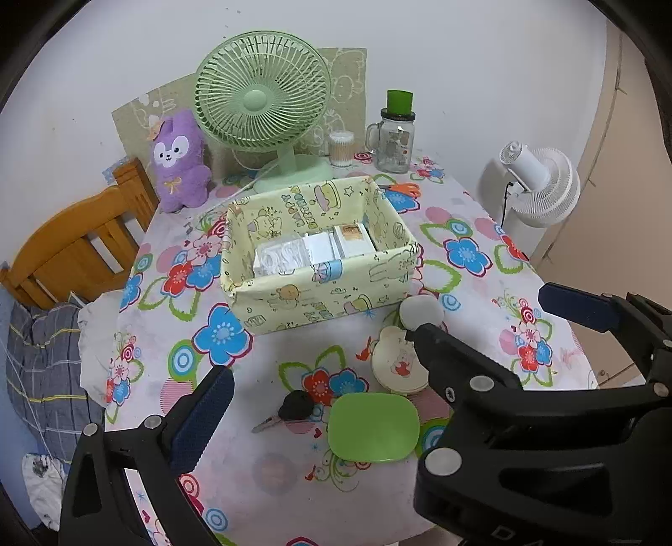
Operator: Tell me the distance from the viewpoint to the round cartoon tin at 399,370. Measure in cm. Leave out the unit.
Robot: 26.1
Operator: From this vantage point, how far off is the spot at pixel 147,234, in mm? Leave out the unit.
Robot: 441
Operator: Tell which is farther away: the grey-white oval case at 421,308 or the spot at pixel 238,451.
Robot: grey-white oval case at 421,308
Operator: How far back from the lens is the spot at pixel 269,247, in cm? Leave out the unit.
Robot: 32.5
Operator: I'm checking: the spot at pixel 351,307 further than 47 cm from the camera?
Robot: No.
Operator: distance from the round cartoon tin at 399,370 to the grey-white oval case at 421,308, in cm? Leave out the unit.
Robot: 8.1
